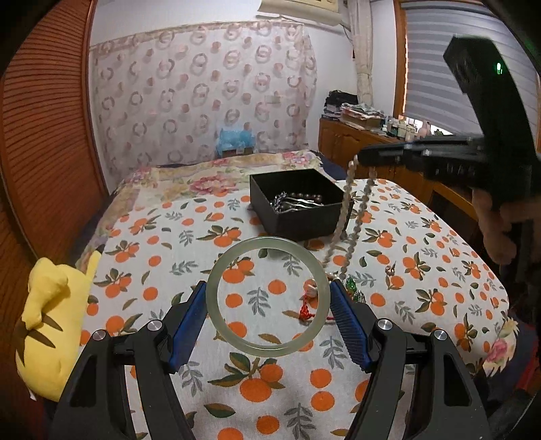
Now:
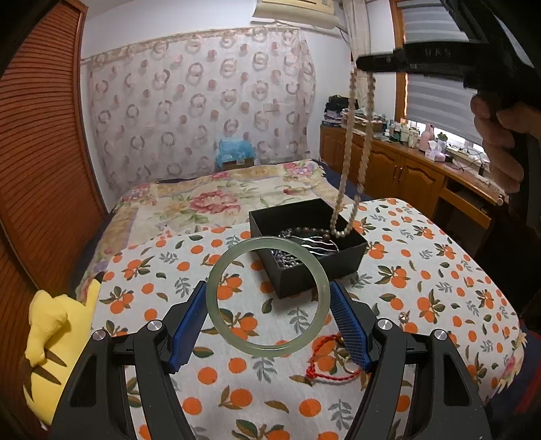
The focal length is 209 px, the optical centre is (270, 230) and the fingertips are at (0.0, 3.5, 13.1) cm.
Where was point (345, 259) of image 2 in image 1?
[333, 214]
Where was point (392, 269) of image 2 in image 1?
[378, 232]
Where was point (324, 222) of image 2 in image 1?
[317, 190]
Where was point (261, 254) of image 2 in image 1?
[259, 211]
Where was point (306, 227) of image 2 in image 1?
[300, 193]
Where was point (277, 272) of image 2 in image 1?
[273, 220]
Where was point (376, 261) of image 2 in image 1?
[364, 224]
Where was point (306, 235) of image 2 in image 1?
[300, 198]
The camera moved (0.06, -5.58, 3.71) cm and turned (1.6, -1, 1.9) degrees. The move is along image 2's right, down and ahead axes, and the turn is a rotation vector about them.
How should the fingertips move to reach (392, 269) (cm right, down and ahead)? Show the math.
In image 1: (378, 232)
Lens distortion: too large to triangulate
Estimated depth ≈ 28.6 cm
Right of the camera ≈ 19.3 cm
Down from the camera ≈ 6.3 cm
From the fingertips = (right, down, depth) − fingertips = (19.3, 6.3, 28.6) − (0.0, 3.5, 13.1) = (19.3, 2.8, 15.5) cm
Between the fingers? no
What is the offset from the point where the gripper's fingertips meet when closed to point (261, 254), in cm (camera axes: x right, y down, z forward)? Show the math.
In image 1: (259, 211)
Lens distortion: small
With the camera's turn undone = (259, 211) rotated by (-1.6, 1, -1.9) degrees = (262, 217)
Disparity in y = 217 − 254 = -37 px
Pixels from centre = 217 − 230 = -13 px
Depth = (focal length × move down − pixels from centre × move ahead) / disparity = (209 × (-5.58) − (-13) × 3.71) / (-37) = (-1166.22 − (-48.23)) / (-37) = -1117.99 / (-37) = 30.2 cm
Right of the camera = (x − centre x) × depth / focal length = (261 − 270) × 30.2 / 209 = -1.3 cm
Down from the camera = (y − centre y) × depth / focal length = (254 − 230) × 30.2 / 209 = 3.5 cm
From the fingertips = (right, down, depth) − fingertips = (-1.3, 3.5, 30.2) − (0.0, 3.5, 13.1) = (-1.3, 0.0, 17.1) cm
Between the fingers? no
